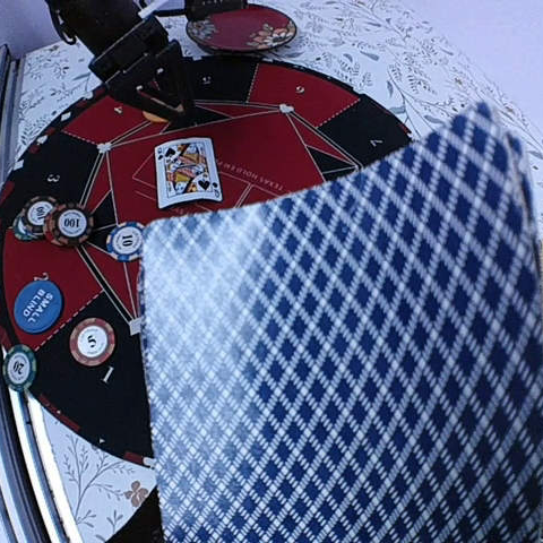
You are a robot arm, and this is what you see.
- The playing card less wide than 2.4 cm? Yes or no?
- No
